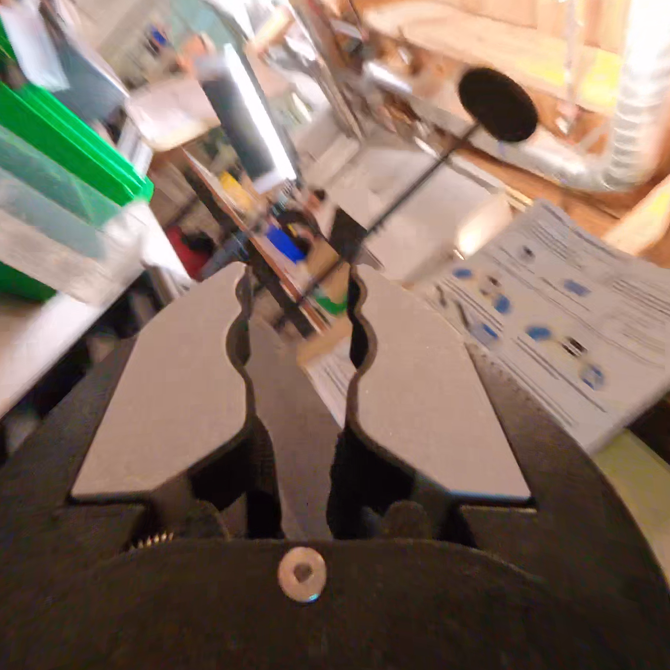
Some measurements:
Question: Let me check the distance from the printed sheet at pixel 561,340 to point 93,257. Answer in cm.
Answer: 52.0 centimeters

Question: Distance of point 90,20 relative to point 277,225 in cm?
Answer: 414.9 centimeters

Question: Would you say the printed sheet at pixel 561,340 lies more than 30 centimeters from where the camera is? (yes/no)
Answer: yes

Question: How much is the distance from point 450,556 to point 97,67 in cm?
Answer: 112.9 centimeters

